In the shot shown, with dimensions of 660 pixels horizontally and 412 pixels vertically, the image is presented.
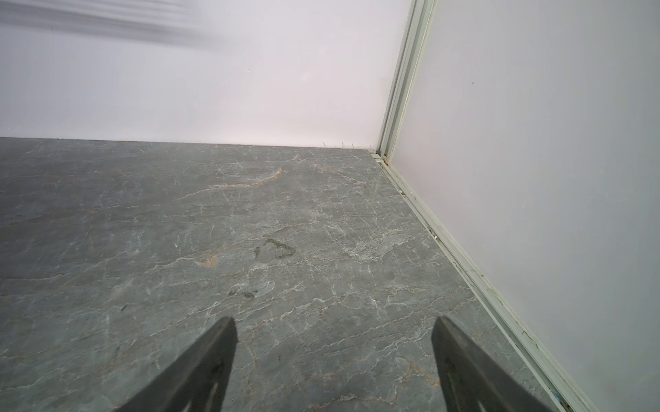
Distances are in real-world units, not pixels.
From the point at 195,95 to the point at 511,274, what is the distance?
1.951 ft

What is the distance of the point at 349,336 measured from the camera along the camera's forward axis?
22.5 cm

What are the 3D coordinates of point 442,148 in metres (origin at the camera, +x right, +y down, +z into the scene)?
(0.199, -0.087, 0.415)

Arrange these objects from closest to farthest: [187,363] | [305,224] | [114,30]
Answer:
[187,363] < [305,224] < [114,30]

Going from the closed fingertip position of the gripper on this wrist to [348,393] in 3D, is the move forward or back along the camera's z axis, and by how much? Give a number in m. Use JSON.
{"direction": "forward", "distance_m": 0.094}

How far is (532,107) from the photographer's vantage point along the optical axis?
0.933 ft

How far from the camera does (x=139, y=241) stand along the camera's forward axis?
277 mm

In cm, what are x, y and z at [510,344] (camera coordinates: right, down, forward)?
(18.7, 14.1, 24.2)

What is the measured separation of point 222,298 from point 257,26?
429 mm

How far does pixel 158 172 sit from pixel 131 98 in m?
0.160

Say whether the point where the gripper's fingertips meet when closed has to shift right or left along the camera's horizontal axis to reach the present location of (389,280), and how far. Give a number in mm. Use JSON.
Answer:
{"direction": "right", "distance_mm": 71}

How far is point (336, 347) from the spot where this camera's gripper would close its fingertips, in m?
0.143

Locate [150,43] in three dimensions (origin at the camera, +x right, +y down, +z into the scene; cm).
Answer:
(-31.3, -25.3, 39.8)

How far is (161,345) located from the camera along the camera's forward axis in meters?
0.197

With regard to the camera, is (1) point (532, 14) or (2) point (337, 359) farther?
(1) point (532, 14)

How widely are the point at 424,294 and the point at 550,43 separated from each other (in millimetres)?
310

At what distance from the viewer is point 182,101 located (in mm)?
450

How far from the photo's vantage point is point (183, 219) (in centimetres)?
31.7

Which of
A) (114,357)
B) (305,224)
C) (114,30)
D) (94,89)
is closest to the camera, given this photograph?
(114,357)

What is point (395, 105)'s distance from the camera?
20.80 inches

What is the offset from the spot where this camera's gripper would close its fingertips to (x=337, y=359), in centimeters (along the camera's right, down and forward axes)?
(0.4, 8.3, 11.3)

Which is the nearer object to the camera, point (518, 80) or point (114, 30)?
point (518, 80)

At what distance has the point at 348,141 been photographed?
1.874ft

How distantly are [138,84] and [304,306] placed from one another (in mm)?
479

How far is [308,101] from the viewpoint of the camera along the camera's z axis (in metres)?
0.503

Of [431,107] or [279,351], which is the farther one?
[431,107]

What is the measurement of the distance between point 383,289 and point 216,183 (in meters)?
0.309
